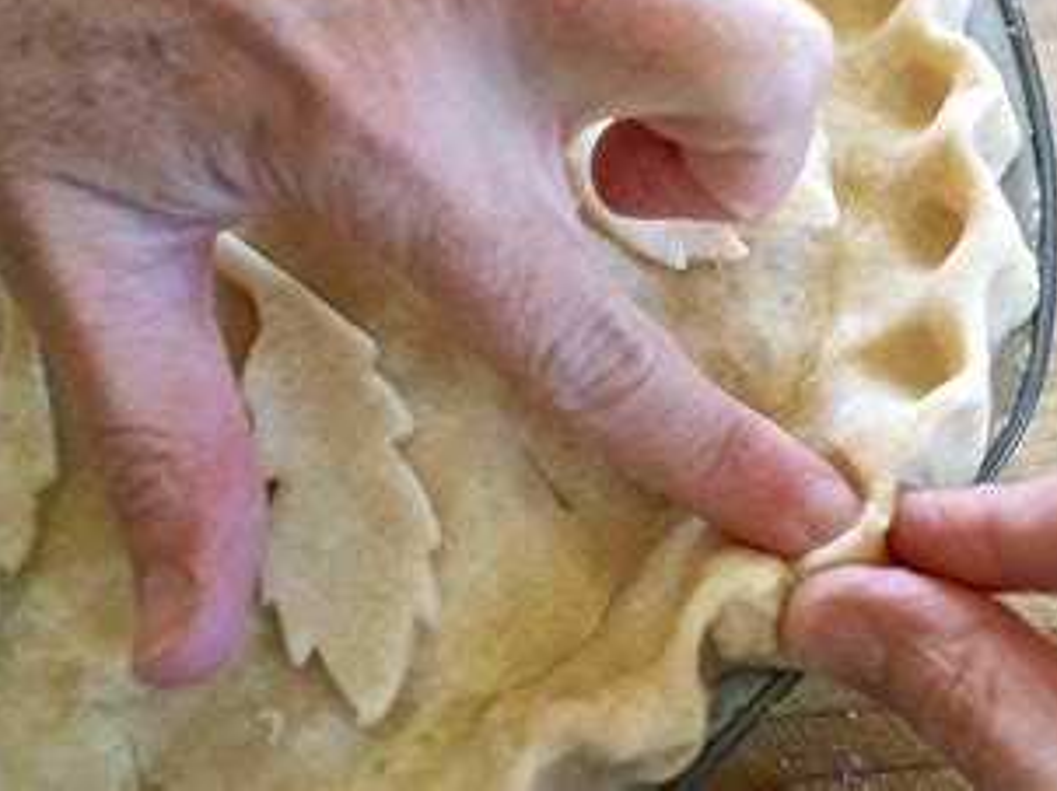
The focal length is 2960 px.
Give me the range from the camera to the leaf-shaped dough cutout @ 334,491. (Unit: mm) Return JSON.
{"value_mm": 436}
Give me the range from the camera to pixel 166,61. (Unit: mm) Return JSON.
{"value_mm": 397}
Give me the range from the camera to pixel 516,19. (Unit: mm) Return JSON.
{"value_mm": 406}
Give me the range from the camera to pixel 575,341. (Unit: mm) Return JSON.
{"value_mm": 410}
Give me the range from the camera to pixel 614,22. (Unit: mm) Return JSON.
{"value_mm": 404}
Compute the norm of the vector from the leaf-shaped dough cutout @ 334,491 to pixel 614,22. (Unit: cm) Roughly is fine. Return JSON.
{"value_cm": 9}
